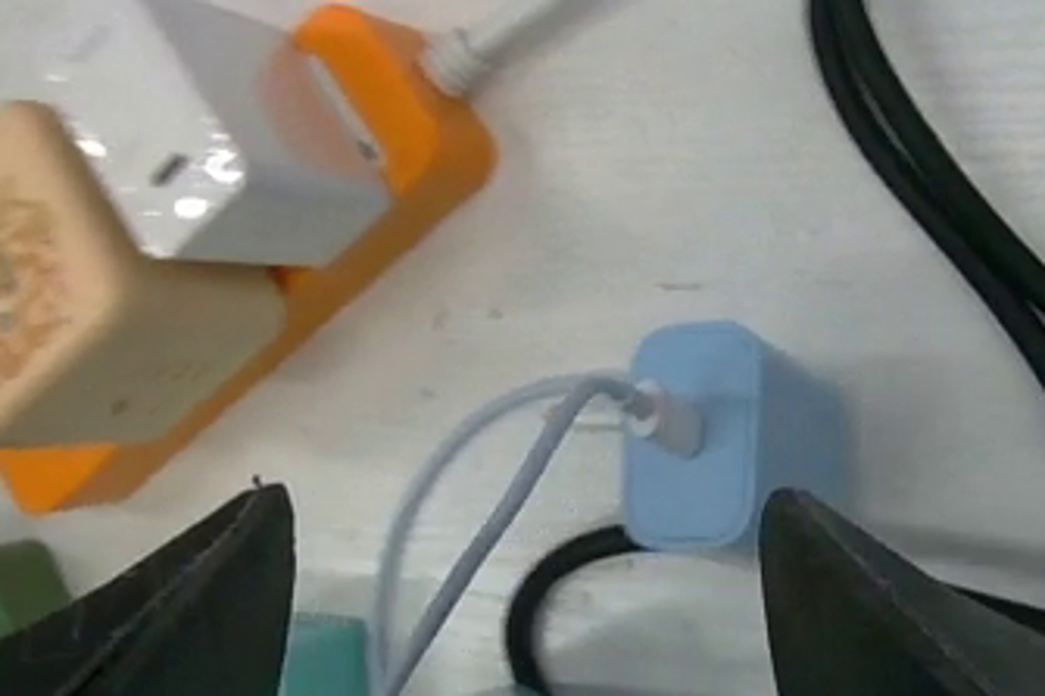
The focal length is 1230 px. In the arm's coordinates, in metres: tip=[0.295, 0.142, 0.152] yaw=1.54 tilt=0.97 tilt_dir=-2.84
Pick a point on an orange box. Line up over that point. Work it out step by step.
Orange box: at (438, 148)
Going straight down, the gripper lands at: (715, 475)
Offset right in the picture ≈ -0.071 m
Offset up in the picture ≈ 0.069 m
Picture right, in the arm's axes = (cos(yaw), sin(yaw)) = (cos(1.54), sin(1.54)) = (0.031, 1.000)
Picture up, in the arm's axes = (-sin(yaw), cos(yaw)) = (-1.000, 0.031)
Move = offset right · picture right + offset up · picture up = -0.071 · (0.031, 1.000) + 0.069 · (-1.000, 0.031) = (-0.071, -0.069) m
Goal = tip + move = (0.295, 0.142) + (-0.071, -0.069) = (0.224, 0.073) m
Distance to move = √((-0.071)² + (-0.069)²) = 0.099 m
Lined up before moving (within 0.02 m)? 0.099 ≥ 0.02, so no
